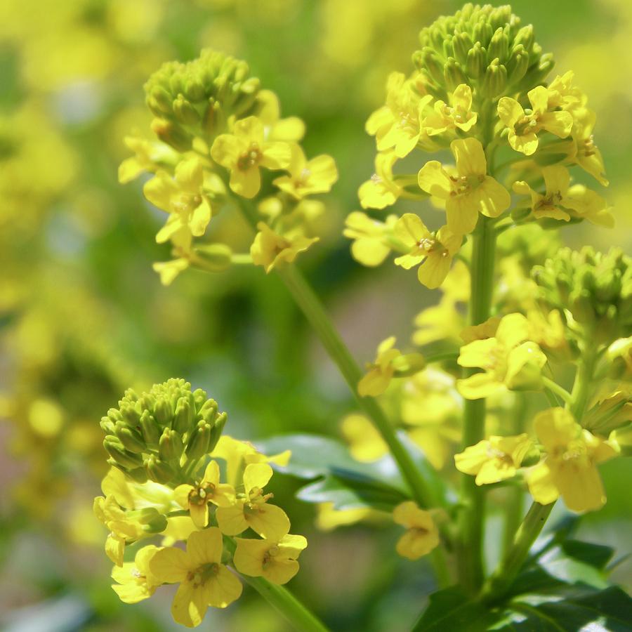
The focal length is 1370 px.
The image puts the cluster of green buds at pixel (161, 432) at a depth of 18.0 cm.
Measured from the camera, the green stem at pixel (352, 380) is 20.0 cm away.
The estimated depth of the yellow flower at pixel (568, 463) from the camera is 16.6 cm.
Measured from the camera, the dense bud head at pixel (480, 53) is 18.3 cm away.
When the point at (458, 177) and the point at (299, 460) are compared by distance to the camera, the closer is the point at (458, 177).
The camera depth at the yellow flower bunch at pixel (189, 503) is 17.4 cm.
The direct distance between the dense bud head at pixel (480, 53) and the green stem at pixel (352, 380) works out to 5.1 cm.
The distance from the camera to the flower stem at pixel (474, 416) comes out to 19.5 cm.
